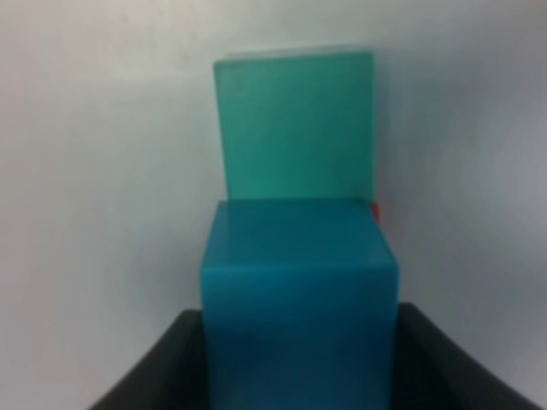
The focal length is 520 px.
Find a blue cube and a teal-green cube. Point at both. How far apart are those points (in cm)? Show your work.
Blue cube: pixel (301, 272), depth: about 10.7 cm
Teal-green cube: pixel (278, 145), depth: about 13.6 cm
Gap in the image plane: about 3.0 cm
Depth gap = 13.6 - 10.7 = 2.9 cm
Distance = sqrt(gap in the image plane^2 + depth gap^2) = sqrt(3.0^2 + 2.9^2) = 4.2 cm
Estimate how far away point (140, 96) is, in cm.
15.5
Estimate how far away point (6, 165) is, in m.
0.16
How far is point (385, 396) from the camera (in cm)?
11.6
